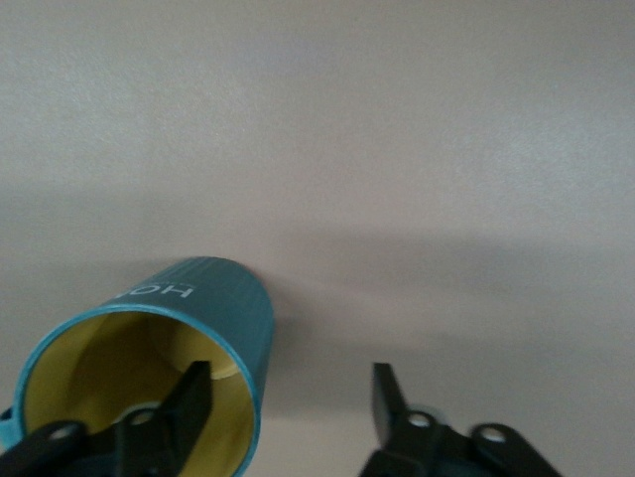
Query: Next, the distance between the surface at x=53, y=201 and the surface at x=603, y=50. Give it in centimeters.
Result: 31.3
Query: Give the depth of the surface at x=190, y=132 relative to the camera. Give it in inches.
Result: 8.2
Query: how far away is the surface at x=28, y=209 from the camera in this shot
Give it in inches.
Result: 8.3
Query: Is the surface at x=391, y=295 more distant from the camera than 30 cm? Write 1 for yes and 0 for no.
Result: 0
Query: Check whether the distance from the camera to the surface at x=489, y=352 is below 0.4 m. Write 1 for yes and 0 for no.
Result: 1
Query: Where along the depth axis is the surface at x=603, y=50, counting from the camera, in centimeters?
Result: 20.7
